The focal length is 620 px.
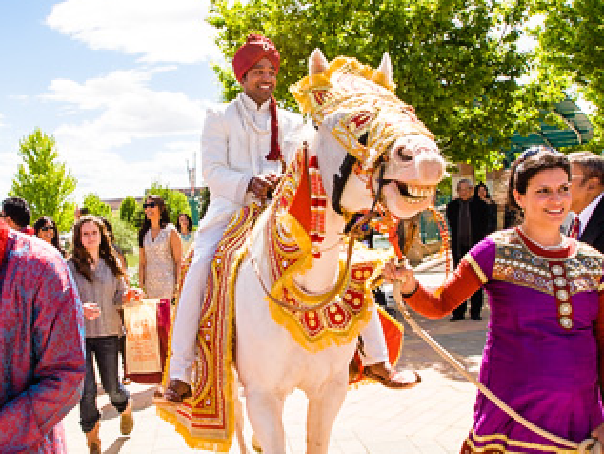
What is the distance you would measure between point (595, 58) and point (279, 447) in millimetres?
16028

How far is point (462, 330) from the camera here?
9558mm

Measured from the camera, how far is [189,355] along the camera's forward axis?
3235mm

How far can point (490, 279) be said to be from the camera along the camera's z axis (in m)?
2.57

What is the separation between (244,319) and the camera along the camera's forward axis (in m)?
3.03

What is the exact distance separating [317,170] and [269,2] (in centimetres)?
1260

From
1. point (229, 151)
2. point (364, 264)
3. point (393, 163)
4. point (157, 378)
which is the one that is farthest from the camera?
point (157, 378)

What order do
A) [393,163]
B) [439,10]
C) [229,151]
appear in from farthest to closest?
[439,10] > [229,151] > [393,163]

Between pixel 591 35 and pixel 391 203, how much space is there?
52.7 feet

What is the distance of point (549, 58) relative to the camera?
56.2ft

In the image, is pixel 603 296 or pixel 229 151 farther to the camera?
pixel 229 151

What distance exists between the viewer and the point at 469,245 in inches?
398

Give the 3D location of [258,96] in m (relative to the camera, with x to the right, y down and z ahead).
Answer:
(-0.28, -0.76, 3.68)

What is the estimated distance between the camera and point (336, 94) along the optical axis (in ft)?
8.51

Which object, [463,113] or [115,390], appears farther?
[463,113]

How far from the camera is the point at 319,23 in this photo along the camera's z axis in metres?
13.5

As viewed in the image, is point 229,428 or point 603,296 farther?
point 229,428

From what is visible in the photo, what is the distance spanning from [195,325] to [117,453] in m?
2.51

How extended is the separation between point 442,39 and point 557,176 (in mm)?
11992

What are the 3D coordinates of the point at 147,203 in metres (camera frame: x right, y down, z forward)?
(-1.74, -0.26, 6.75)

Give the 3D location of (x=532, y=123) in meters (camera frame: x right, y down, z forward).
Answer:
(5.28, -2.41, 15.90)

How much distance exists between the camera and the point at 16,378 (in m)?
1.83

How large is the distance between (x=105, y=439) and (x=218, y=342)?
306 centimetres
